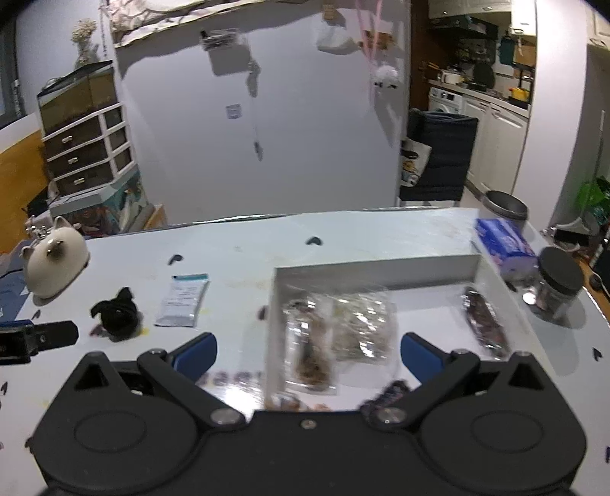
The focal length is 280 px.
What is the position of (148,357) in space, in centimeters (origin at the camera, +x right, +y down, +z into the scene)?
(-5.2, 3.0, 7.7)

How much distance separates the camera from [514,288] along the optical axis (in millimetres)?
385

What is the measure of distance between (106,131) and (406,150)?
123.6cm

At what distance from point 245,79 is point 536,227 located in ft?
6.014

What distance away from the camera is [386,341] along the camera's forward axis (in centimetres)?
32.4

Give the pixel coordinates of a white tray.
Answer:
(376,267)

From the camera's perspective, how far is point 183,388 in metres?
0.064

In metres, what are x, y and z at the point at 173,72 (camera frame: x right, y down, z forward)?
(-0.522, -0.731, 0.797)

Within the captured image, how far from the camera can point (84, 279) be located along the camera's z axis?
444mm

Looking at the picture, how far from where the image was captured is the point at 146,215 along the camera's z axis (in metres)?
1.080

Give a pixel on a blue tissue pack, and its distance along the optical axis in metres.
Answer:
[503,242], 0.387 metres

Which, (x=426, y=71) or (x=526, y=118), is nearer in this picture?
(x=526, y=118)

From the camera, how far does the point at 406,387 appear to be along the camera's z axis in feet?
0.733

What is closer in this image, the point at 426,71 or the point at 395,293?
the point at 395,293

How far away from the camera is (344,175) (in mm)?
1149

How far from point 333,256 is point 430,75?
10.127 ft

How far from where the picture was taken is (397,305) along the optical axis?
377 mm

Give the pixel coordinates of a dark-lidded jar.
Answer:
(557, 284)

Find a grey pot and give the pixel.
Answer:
[505, 206]

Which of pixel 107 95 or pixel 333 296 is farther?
pixel 107 95

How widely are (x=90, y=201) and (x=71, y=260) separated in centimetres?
52.0
